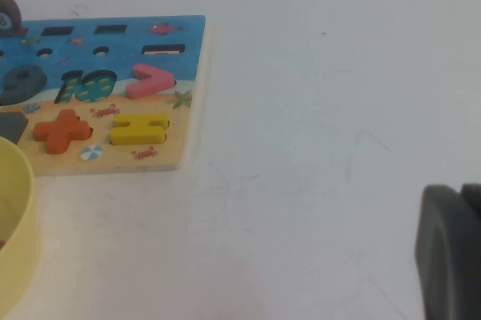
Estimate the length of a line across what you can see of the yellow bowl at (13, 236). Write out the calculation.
Physical span ≈ 7.3 cm
Edge pixels: (20, 149), (20, 298)
Span in pixels = 298 - 149 = 149 px
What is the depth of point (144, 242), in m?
0.27
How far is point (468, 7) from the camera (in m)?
0.44
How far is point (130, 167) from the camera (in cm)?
31.0
